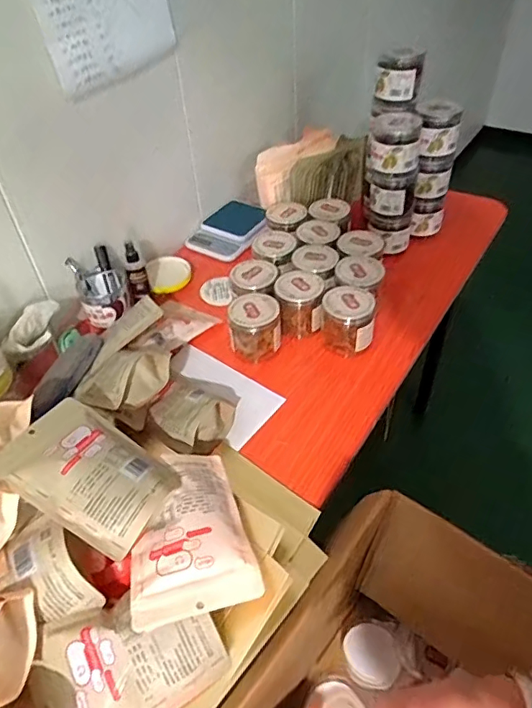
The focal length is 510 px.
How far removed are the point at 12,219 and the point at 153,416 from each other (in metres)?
0.36

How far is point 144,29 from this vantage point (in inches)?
32.61

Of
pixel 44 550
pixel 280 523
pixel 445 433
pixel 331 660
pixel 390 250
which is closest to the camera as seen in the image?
pixel 44 550

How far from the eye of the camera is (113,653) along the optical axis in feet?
1.67

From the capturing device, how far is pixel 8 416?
62.6 cm

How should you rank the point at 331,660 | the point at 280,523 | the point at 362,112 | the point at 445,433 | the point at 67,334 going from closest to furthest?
the point at 280,523, the point at 331,660, the point at 67,334, the point at 362,112, the point at 445,433

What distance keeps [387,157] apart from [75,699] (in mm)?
869

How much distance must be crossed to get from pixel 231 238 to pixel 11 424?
600 millimetres

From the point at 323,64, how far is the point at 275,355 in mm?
694

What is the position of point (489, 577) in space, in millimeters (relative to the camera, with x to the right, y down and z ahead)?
(245, 245, 583)

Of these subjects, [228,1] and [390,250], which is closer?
[390,250]

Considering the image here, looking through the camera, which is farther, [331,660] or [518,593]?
[331,660]

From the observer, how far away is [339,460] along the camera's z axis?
2.344 feet

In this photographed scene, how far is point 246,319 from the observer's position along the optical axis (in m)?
0.80

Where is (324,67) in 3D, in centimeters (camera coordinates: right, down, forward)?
(13.0, -63.7, 110.9)

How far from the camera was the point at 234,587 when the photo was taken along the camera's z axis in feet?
1.78

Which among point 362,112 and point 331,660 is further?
point 362,112

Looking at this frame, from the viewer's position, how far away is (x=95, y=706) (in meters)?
0.50

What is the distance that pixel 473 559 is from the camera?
1.930ft

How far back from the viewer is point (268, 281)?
85.9cm

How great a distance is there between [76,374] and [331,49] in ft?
2.71

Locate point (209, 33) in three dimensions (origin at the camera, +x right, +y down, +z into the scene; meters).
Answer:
(-0.139, -0.792, 1.224)

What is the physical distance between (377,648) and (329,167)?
0.85 metres
